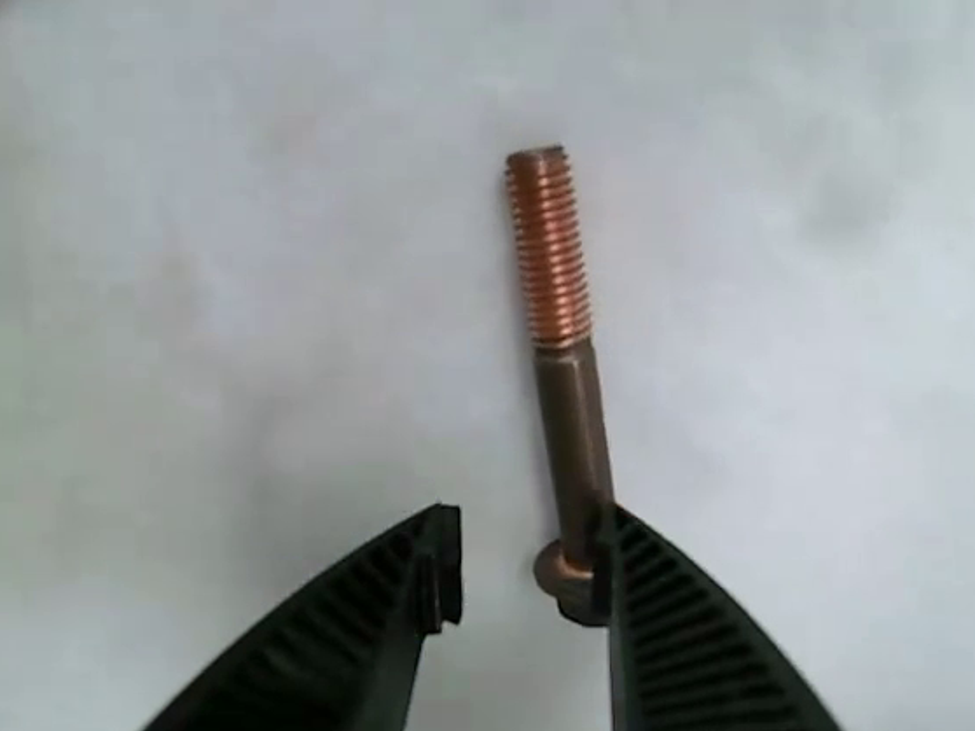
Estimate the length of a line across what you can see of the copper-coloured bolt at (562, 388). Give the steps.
True size ≈ 8.1 cm
Opposite edges: (545, 146), (580, 621)
Size in the image = √((580 − 545)² + (621 − 146)²) = 476 px
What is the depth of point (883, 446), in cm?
13.6
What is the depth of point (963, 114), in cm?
11.6
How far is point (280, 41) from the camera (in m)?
0.113
